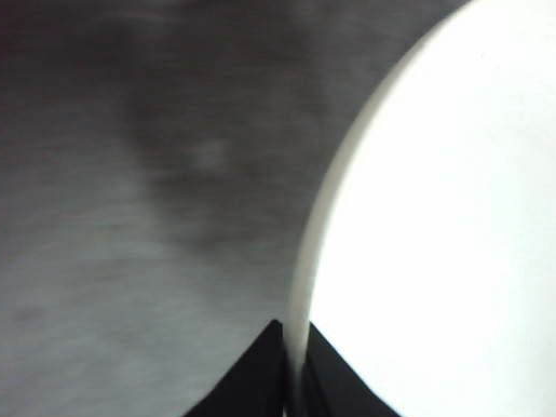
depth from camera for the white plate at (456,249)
Approx. 15.3 centimetres.

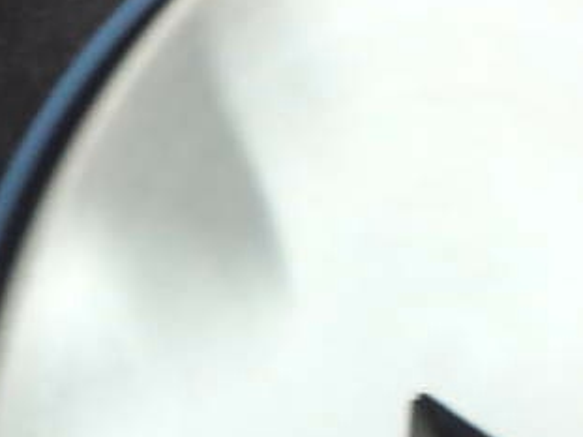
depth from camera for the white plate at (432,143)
Approx. 18.5 centimetres.

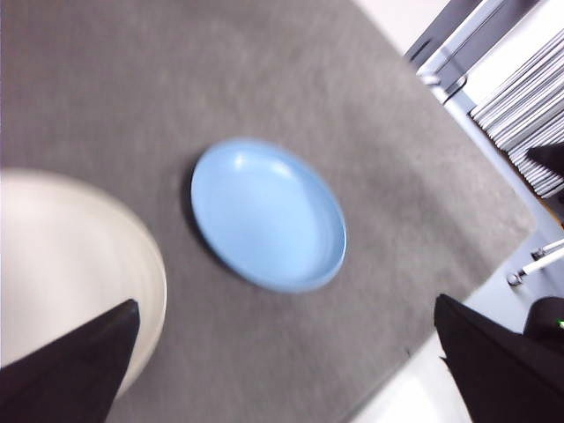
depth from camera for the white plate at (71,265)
Approx. 33.5 centimetres.

